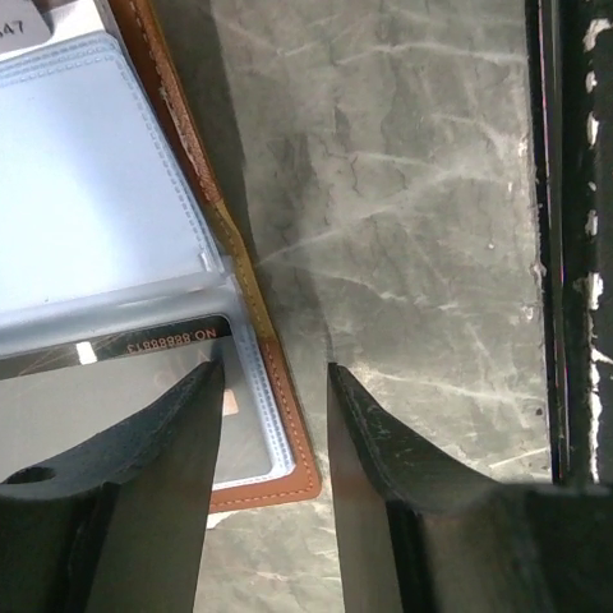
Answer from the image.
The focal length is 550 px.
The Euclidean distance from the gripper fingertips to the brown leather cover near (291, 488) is 0.048 meters.
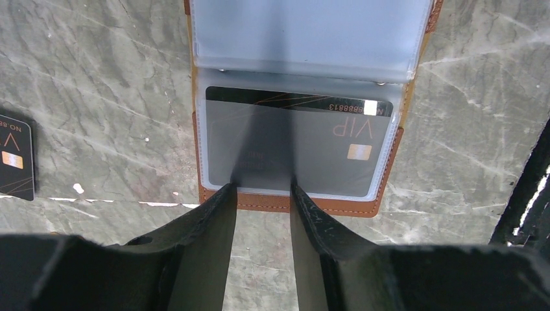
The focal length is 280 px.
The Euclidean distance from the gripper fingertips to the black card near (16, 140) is 0.138 meters.
